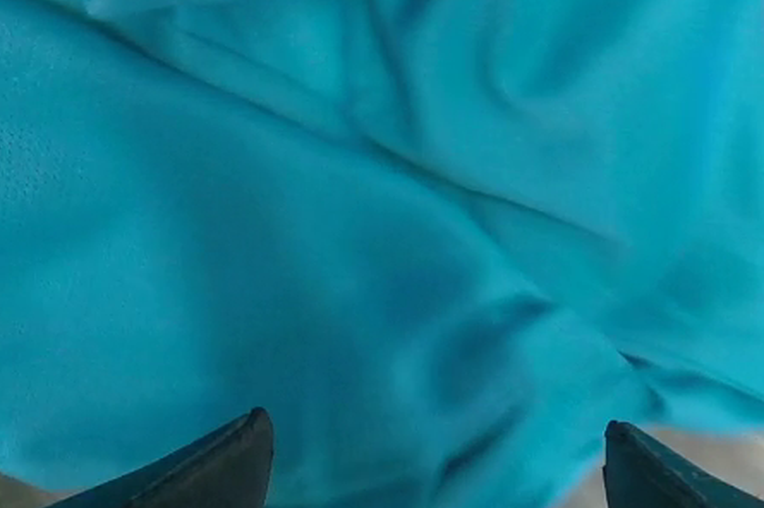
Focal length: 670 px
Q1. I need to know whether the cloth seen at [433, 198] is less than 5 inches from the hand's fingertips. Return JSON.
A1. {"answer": true}

